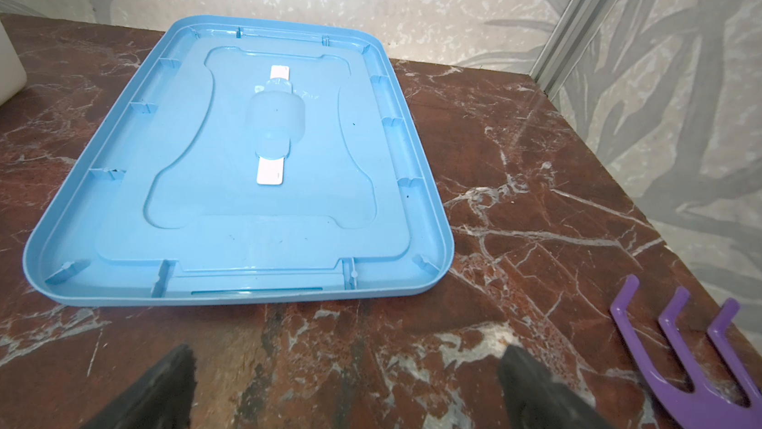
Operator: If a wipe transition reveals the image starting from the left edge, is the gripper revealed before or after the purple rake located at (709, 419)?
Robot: before
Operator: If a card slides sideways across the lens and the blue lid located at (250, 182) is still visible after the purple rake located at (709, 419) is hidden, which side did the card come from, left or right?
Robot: right
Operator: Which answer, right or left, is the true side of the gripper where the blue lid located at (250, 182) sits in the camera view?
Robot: left
